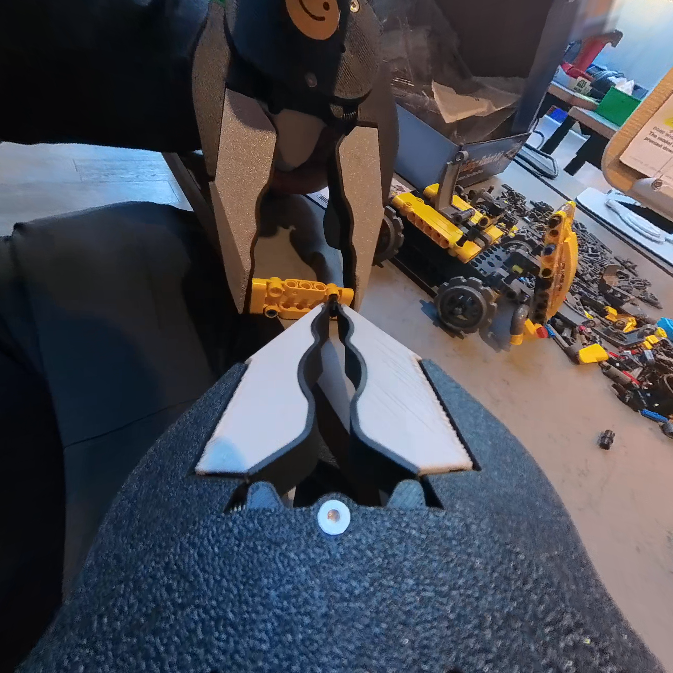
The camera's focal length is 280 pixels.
- What is the distance between the spot at pixel (543, 60) and the spot at pixel (503, 443), measured point to point in centimetres?
- 40.1 cm
- What's the distance between the spot at pixel (376, 294) and the spot at pixel (191, 173) in centimetres?
- 16.9 cm
- From where this photo was taken, how far away is the spot at pixel (126, 672) in centimetres?
- 3.6 cm
